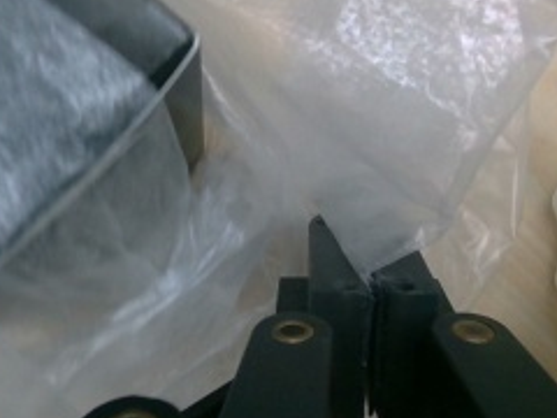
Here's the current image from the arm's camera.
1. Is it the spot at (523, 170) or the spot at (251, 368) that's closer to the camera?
the spot at (251, 368)
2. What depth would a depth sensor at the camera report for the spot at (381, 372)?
about 7.7 centimetres
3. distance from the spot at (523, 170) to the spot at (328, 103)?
about 6.0 centimetres
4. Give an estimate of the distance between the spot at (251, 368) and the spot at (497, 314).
about 8.5 centimetres
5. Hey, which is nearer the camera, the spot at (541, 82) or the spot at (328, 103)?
the spot at (328, 103)
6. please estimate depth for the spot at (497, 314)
about 12.4 centimetres
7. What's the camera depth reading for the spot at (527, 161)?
about 13.3 centimetres
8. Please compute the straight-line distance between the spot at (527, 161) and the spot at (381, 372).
about 8.5 centimetres
